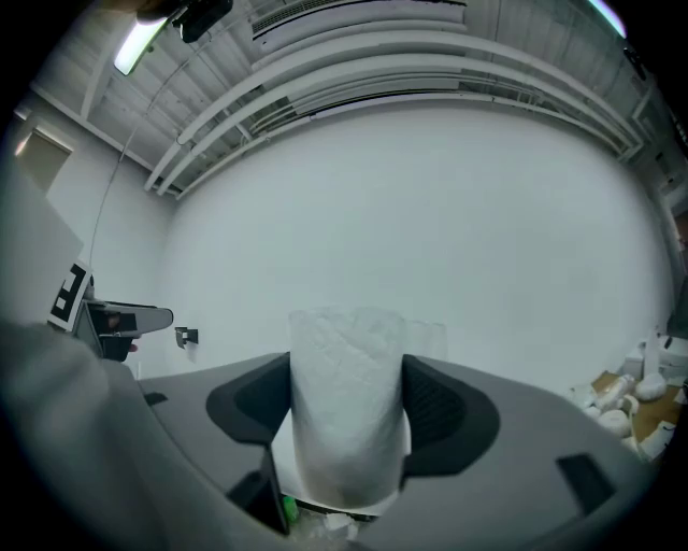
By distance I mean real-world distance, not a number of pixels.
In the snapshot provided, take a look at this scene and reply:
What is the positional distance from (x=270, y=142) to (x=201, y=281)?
48.79 inches

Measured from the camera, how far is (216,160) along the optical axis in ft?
4.628

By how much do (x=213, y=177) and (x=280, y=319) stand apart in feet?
5.618

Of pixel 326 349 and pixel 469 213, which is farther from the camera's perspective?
pixel 469 213

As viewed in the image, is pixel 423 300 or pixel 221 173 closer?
pixel 423 300

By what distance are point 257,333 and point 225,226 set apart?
0.791 metres

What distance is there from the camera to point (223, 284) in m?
0.834

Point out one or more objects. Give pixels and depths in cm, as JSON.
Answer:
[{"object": "roll", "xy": [346, 404], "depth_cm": 6.7}]

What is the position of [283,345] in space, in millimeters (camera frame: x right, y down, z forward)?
(-272, 310, 647)

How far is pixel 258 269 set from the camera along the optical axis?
0.774 metres

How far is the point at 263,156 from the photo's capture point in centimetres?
104.7

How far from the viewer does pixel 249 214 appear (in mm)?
903

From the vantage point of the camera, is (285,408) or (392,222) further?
(392,222)

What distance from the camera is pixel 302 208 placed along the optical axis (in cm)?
78.8

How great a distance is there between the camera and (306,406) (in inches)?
2.74

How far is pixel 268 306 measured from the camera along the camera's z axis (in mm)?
711

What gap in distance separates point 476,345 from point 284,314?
776 millimetres

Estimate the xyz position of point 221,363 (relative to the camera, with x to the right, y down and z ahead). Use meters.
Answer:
(-0.699, 0.500, 0.718)
